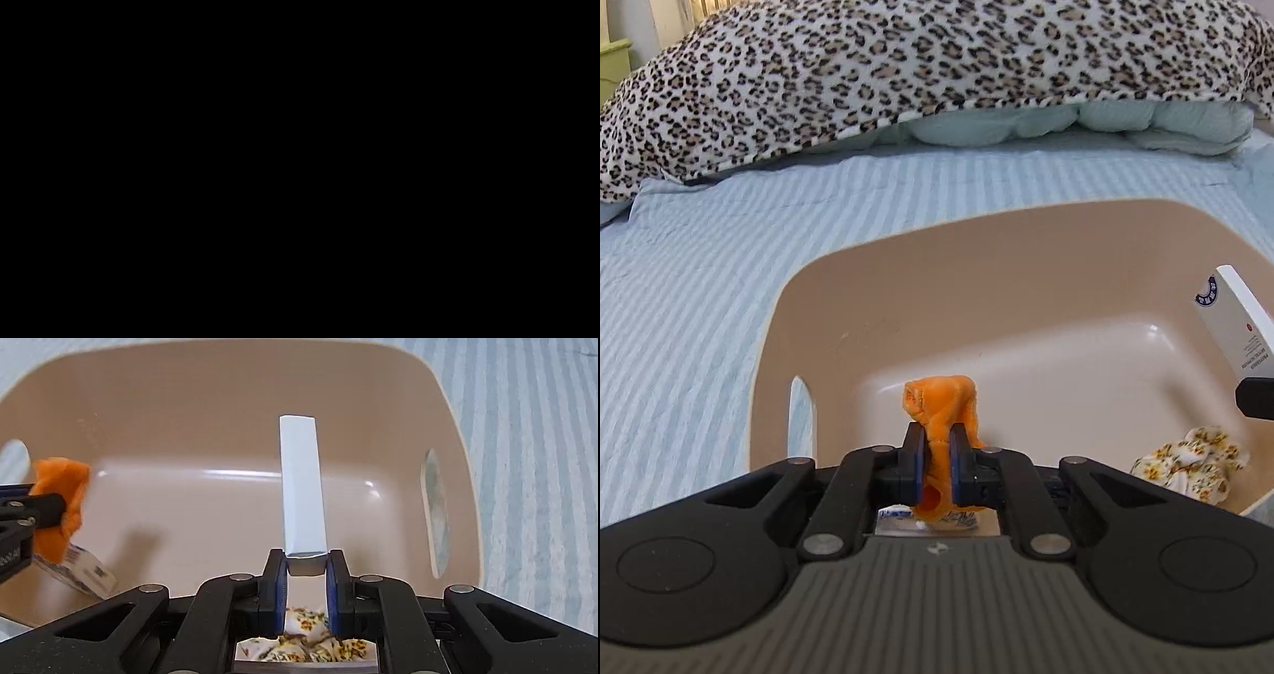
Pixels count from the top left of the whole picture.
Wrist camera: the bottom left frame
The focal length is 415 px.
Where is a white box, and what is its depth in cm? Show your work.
Location: (301, 488)
Edges: (282, 496), (322, 494)
Size in the image = √((322 - 282)² + (496 - 494)²) = 40 px
Physical size ≈ 1.3 cm
Distance from the camera = focal length · physical size / size in the image = 415 · 1.3 / 40 = 13.5 cm
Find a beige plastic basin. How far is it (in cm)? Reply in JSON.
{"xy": [221, 366], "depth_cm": 27.7}
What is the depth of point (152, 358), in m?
0.275
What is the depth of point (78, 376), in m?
0.282
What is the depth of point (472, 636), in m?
0.071
